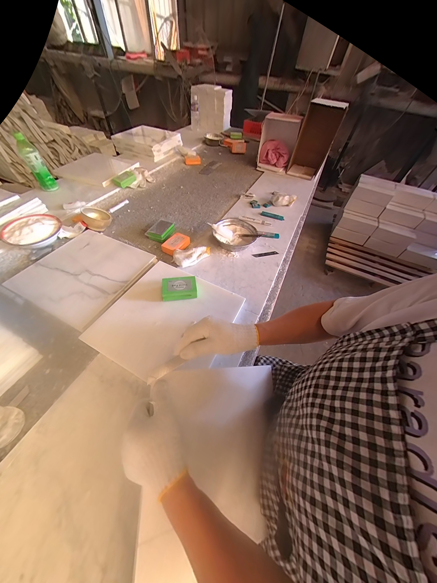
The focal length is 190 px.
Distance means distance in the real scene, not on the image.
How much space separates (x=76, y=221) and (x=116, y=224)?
133 mm

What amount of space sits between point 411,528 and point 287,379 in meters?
0.353

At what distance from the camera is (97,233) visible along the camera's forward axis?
2.293 feet

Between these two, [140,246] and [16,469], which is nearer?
[16,469]

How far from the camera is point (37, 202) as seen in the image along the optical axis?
717 mm

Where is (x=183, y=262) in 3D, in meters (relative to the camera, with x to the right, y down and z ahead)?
(-0.112, -0.093, 0.606)

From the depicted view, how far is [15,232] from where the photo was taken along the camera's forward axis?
1.992ft

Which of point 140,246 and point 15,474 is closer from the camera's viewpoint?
point 15,474

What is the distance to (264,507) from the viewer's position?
346 mm

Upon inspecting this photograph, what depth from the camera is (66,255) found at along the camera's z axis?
614 millimetres

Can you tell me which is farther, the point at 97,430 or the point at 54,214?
the point at 54,214

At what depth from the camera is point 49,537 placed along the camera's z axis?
0.281 m

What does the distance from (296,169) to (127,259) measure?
3.866 feet

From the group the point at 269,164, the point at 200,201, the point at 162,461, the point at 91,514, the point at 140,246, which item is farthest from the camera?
the point at 269,164

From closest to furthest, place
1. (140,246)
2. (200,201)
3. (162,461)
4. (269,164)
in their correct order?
1. (162,461)
2. (140,246)
3. (200,201)
4. (269,164)

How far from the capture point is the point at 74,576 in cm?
26.2

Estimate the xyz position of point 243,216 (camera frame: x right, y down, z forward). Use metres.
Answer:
(0.108, -0.322, 0.812)

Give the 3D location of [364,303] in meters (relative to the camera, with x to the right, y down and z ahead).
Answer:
(0.238, 0.019, 0.308)

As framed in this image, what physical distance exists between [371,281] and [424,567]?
6.417 ft

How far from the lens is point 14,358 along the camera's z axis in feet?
1.269

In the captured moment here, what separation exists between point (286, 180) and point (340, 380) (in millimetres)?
1158

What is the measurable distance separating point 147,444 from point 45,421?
26.4 centimetres

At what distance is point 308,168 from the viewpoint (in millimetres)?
1200
